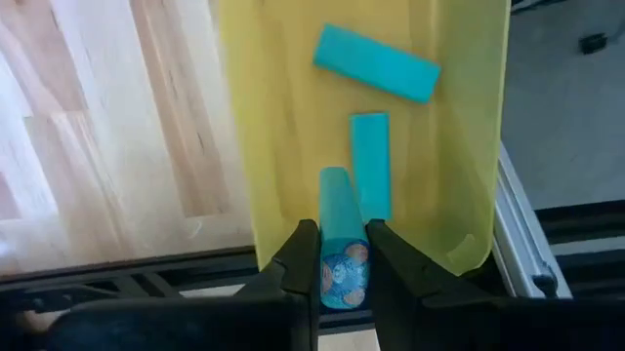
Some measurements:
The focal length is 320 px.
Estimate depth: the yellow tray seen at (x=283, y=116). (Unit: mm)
215 mm.
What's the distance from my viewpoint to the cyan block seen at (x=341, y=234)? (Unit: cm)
8.9 cm.
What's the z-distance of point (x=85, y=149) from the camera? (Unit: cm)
21.5 cm.
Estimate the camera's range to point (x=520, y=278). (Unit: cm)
16.2 cm.
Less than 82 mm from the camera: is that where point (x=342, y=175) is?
No.
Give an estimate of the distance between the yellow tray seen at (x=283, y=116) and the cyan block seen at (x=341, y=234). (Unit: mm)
141 mm.
